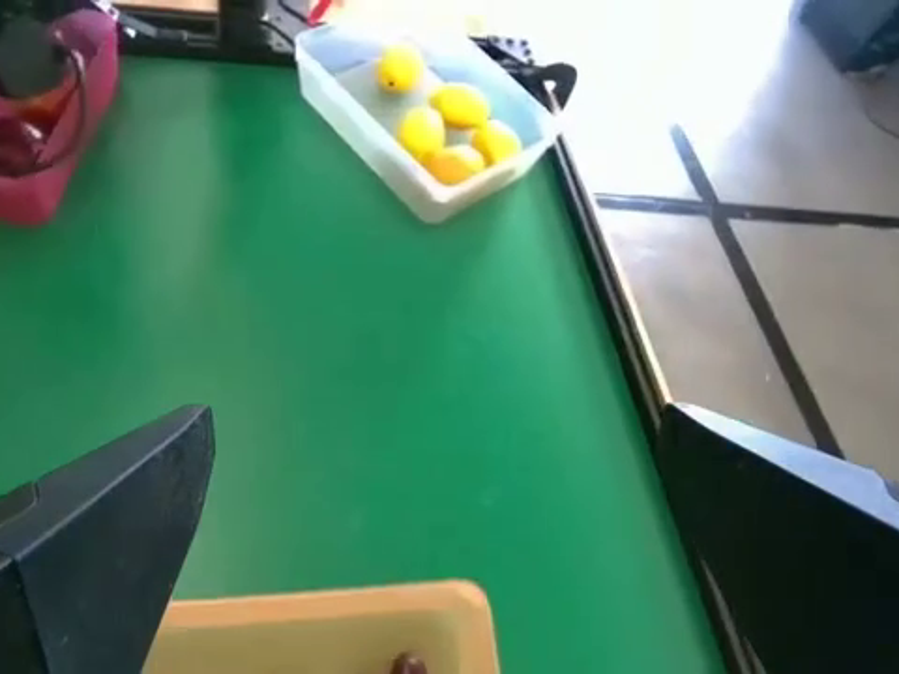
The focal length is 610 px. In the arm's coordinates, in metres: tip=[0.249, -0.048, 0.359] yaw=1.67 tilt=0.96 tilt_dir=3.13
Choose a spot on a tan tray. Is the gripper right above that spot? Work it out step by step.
Tan tray: at (308, 633)
Spot straight below the gripper: (332, 663)
Offset right in the picture: about -0.018 m
Offset up in the picture: about 0.018 m
Picture right, in the arm's axes = (cos(yaw), sin(yaw)) = (cos(1.67), sin(1.67)) = (-0.099, 0.995)
Picture up, in the arm's axes = (-sin(yaw), cos(yaw)) = (-0.995, -0.099)
Move = offset right * picture right + offset up * picture up = -0.018 * (-0.099, 0.995) + 0.018 * (-0.995, -0.099) = (-0.016, -0.020) m
Goal = tip + move = (0.249, -0.048) + (-0.016, -0.020) = (0.233, -0.068) m
Length of the move = sqrt((-0.016)^2 + (-0.020)^2) = 0.026 m
Lined up (within 0.02 m)? 0.026 >= 0.02, so no
